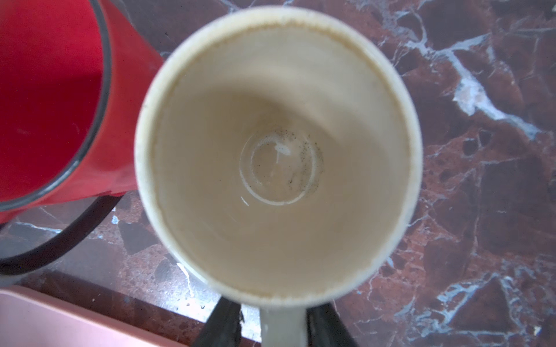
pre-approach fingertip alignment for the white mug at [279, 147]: Right by 4mm and up by 43mm
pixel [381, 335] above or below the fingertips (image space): Below
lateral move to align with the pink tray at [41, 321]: Left by 180mm
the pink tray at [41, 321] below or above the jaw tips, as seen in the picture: Below
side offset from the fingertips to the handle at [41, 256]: Left by 115mm
